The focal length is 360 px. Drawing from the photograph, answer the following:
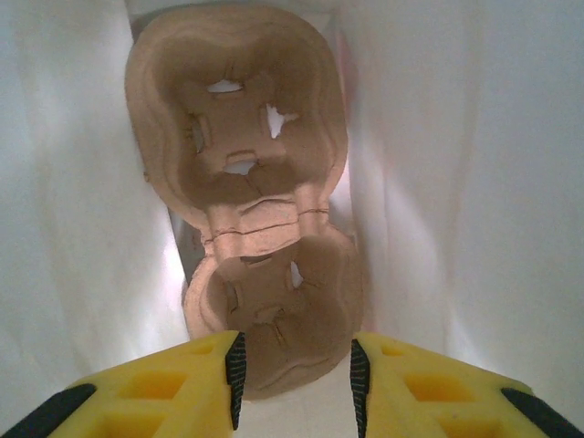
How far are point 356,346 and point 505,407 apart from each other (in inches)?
1.35

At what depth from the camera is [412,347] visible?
0.079 meters

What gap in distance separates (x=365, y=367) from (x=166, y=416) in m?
0.041

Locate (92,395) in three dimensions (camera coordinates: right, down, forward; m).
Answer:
(-0.034, 0.030, 0.060)

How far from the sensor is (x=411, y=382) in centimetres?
6.8

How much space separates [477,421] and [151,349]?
0.120 m

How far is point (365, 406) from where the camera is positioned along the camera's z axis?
0.077 meters

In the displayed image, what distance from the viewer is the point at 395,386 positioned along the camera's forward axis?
0.205 ft

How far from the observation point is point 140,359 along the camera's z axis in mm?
73

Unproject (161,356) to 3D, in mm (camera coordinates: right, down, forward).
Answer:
(-27, 29, 74)

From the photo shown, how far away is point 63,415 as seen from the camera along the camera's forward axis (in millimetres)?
54

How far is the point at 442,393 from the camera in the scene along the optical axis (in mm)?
69

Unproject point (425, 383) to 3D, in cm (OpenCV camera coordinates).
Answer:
(2.6, 3.2, 6.9)

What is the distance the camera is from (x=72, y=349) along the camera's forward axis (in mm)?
131

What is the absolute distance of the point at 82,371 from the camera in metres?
0.133
